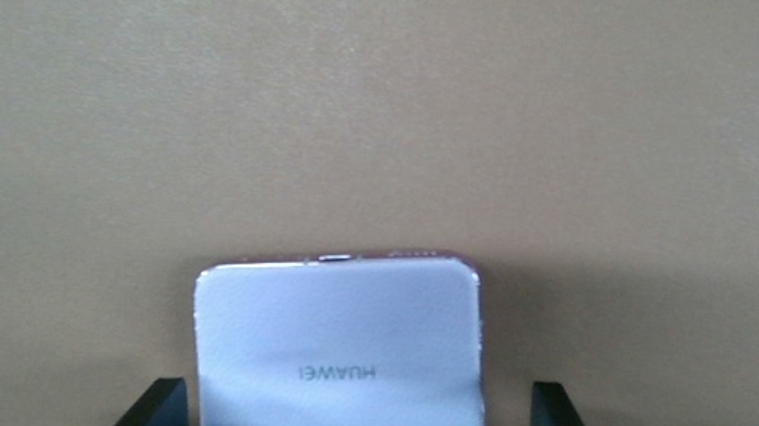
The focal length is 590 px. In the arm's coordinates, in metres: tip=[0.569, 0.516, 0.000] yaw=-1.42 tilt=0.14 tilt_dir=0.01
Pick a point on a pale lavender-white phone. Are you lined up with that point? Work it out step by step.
Pale lavender-white phone: pixel (339, 401)
Spot straight below the gripper: (364, 396)
Offset right in the picture: about -0.005 m
Offset up in the picture: about 0.004 m
Picture right, in the arm's axes = (cos(yaw), sin(yaw)) = (cos(-1.42), sin(-1.42)) = (0.150, -0.989)
Picture up, in the arm's axes = (-sin(yaw), cos(yaw)) = (0.989, 0.150)
Move = offset right * picture right + offset up * picture up = -0.005 * (0.150, -0.989) + 0.004 * (0.989, 0.150) = (0.003, 0.006) m
New position = tip + move = (0.569, 0.516) + (0.003, 0.006) = (0.572, 0.522) m
Length of the move = sqrt(0.003^2 + 0.006^2) = 0.007 m
Lined up (within 0.02 m)? 0.007 < 0.02, so yes
